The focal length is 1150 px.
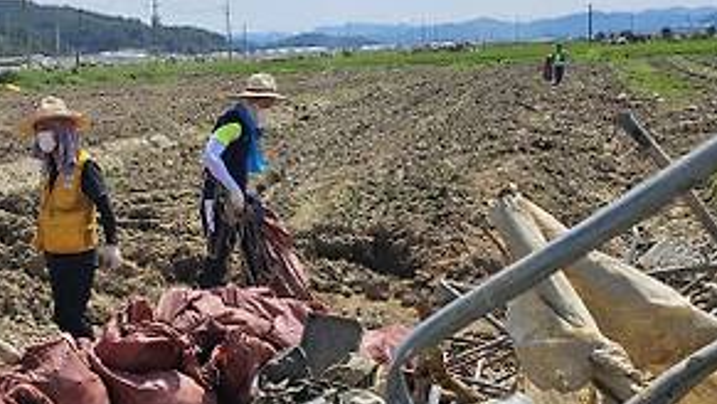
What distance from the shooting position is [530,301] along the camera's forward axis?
1630mm

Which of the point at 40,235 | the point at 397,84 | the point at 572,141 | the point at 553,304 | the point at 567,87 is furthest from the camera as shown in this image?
the point at 397,84

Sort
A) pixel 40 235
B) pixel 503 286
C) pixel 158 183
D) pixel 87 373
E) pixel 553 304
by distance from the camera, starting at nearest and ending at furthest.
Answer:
pixel 503 286, pixel 553 304, pixel 87 373, pixel 40 235, pixel 158 183

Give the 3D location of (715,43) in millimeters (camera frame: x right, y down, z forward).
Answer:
(18481, -8198, 64575)

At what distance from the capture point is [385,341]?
4560 mm

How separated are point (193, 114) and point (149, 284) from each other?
51.7 ft

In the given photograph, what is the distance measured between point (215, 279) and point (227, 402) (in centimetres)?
194

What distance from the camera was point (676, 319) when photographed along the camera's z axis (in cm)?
174

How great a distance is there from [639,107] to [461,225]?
1546 centimetres

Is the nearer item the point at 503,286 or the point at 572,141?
the point at 503,286

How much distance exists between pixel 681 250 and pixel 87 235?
258 cm

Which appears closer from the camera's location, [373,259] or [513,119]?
[373,259]

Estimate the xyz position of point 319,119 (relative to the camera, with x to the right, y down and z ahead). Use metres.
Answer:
(-0.87, -1.76, 25.06)

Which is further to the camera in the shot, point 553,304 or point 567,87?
point 567,87

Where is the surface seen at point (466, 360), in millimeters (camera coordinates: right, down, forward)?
(359, 534, 3926)

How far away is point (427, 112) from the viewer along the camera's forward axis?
2455cm

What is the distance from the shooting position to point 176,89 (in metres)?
36.7

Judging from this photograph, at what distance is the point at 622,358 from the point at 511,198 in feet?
1.51

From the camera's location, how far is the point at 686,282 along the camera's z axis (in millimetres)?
4034

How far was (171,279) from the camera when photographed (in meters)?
8.41

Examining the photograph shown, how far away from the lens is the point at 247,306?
4.66 m

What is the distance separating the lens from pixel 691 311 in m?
1.75

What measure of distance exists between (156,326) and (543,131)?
13.5m
